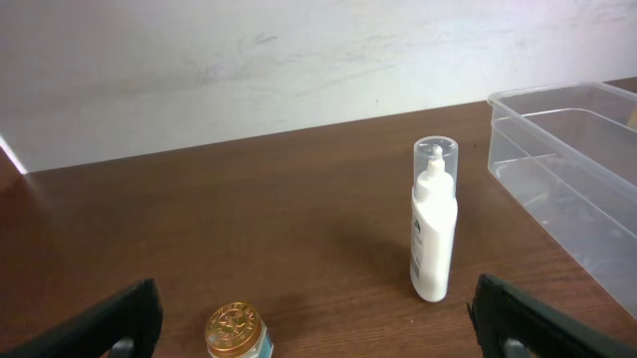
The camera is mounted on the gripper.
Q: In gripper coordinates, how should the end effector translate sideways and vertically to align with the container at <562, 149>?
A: Right: 208 mm; down: 25 mm.
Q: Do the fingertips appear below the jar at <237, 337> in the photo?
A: No.
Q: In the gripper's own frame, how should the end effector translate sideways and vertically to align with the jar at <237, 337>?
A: Left: 55 mm; down: 119 mm.
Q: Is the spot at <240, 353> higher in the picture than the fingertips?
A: No.
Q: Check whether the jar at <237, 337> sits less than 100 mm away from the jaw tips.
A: No.
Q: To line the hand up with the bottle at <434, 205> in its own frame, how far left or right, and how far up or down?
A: Right: 81 mm; down: 43 mm.
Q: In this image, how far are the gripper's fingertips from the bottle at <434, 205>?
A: About 155 mm.
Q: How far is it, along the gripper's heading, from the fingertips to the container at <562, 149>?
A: About 186 mm.
